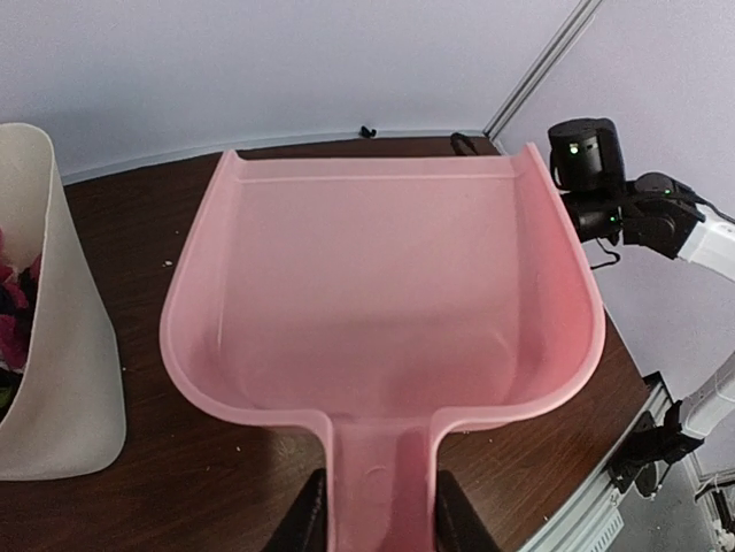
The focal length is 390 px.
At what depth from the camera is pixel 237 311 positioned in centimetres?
13.9

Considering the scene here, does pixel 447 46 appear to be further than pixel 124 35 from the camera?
Yes

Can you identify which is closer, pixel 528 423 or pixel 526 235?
pixel 526 235

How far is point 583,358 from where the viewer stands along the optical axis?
9.7cm

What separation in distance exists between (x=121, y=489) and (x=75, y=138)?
44.9 cm

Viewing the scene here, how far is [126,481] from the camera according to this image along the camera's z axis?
302 mm

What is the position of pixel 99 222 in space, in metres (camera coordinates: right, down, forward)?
(-0.367, -0.086, 0.416)

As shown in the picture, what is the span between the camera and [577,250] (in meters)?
0.119

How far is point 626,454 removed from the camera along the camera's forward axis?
53.3 centimetres

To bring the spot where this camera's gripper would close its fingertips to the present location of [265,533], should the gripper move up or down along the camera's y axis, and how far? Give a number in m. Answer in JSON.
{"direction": "down", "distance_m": 0.198}

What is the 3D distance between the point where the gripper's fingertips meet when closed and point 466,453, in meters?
0.414

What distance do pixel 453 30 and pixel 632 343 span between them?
2.437 ft

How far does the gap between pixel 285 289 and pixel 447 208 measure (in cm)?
7.3

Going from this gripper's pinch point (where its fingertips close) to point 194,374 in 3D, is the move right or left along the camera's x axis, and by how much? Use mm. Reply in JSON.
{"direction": "left", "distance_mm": 57}

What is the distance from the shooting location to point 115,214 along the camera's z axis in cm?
43.2

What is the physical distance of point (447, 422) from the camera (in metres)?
0.086

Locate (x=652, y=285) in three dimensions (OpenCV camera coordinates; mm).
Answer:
(576, -4, 667)

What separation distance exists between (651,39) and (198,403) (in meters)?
0.880

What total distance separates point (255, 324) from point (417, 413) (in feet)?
0.216

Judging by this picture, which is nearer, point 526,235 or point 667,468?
point 526,235

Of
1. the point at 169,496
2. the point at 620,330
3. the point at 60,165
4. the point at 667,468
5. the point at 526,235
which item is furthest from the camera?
the point at 620,330

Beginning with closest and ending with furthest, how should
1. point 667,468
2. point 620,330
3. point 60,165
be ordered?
point 60,165
point 667,468
point 620,330

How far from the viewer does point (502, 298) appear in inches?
5.54

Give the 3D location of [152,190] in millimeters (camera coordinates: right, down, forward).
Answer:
(-316, -137, 469)

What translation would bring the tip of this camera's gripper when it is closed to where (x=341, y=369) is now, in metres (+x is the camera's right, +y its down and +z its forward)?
(-0.013, -0.025, 0.037)

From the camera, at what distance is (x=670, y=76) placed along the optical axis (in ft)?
1.677

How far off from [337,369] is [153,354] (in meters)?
0.343
